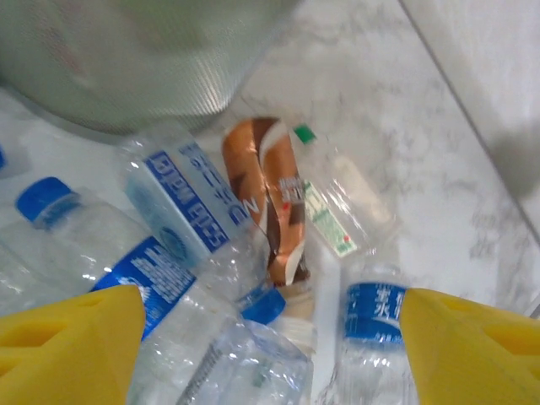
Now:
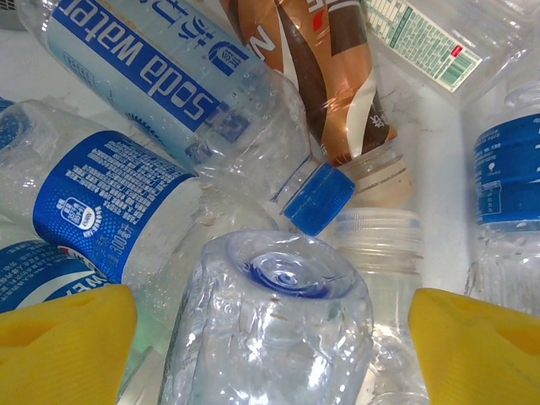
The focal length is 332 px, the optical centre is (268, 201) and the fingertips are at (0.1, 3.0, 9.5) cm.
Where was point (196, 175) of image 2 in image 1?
[202, 277]
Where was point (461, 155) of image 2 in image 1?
[338, 293]
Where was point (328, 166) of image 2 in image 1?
[273, 288]
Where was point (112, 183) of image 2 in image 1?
[158, 274]
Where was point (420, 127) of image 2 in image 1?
[319, 271]
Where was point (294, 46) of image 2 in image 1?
[270, 215]
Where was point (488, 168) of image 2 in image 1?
[352, 305]
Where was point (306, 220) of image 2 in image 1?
[257, 319]
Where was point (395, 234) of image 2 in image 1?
[303, 336]
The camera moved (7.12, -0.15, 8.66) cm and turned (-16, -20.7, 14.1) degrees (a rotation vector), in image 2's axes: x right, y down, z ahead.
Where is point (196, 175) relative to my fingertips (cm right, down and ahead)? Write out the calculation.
Match in image 1: (202, 277)
Lens distortion: small
Without the rotation = (202, 277) rotated by (16, 20.7, -14.1) degrees = (332, 182)
Parallax in x = 332 - 196 = 136 px
Pixels from centre = 332 - 268 = 64 px
Depth = (focal length * move right - pixels from centre * move ahead) / parallax = (332 * 7.12 - 64 * 8.66) / 136 = (2363.84 - 554.24) / 136 = 1809.6 / 136 = 13.3 cm
Right of the camera = (x - centre x) * depth / focal length = (196 - 268) * 13.3 / 332 = -2.9 cm
Down from the camera = (y - centre y) * depth / focal length = (175 - 201) * 13.3 / 332 = -1.0 cm
From the fingertips = (right, down, depth) - fingertips = (-2.9, -1.0, 13.3) - (0.1, 3.0, 9.5) = (-3.0, -4.0, 3.8) cm
Between the fingers? no
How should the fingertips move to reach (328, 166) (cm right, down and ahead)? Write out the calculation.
Match in image 1: (273, 288)
Lens distortion: small
Without the rotation = (273, 288) rotated by (16, 20.7, -14.1) degrees = (408, 177)
Parallax in x = 408 - 328 = 80 px
Pixels from centre = 408 - 268 = 140 px
Depth = (focal length * move right - pixels from centre * move ahead) / parallax = (332 * 7.12 - 140 * 8.66) / 80 = (2363.84 - 1212.4) / 80 = 1151.44 / 80 = 14.4 cm
Right of the camera = (x - centre x) * depth / focal length = (328 - 268) * 14.4 / 332 = 2.6 cm
Down from the camera = (y - centre y) * depth / focal length = (166 - 201) * 14.4 / 332 = -1.5 cm
From the fingertips = (right, down, depth) - fingertips = (2.6, -1.5, 14.4) - (0.1, 3.0, 9.5) = (2.5, -4.5, 4.9) cm
Between the fingers? no
